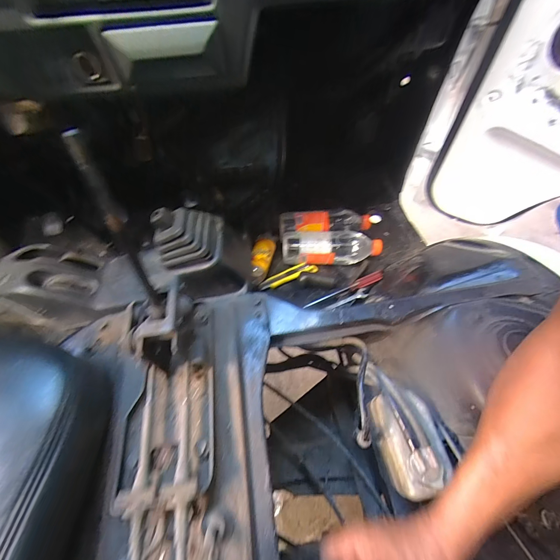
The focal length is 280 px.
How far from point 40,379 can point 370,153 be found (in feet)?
3.092

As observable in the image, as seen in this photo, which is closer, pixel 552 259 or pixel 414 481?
pixel 414 481

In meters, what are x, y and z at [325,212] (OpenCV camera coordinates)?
(0.124, -0.183, 0.757)

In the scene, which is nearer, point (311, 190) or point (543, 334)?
point (543, 334)

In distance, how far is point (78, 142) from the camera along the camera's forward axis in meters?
0.215

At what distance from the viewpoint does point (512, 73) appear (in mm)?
574

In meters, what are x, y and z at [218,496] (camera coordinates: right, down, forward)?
(-0.065, 0.228, 0.293)

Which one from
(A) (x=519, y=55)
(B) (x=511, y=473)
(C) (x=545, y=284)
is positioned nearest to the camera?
(B) (x=511, y=473)

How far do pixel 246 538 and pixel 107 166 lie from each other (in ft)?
2.381

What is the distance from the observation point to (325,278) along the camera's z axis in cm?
68.0

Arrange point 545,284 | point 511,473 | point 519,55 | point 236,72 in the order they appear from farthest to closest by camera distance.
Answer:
point 519,55 > point 545,284 > point 236,72 > point 511,473

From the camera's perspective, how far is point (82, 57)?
1.087ft

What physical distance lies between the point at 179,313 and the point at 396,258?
0.603 metres

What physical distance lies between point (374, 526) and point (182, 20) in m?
0.578

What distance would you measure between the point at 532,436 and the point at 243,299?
14.17 inches

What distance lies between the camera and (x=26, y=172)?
517 mm

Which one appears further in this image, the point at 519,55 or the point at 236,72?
the point at 519,55

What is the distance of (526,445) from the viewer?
0.876ft

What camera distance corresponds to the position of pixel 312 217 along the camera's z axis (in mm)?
748

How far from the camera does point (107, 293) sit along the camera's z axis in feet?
2.072

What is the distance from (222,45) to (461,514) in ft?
1.831

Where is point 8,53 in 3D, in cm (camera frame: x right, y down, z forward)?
(-29.9, -25.0, 30.6)

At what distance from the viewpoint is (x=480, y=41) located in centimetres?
60.0
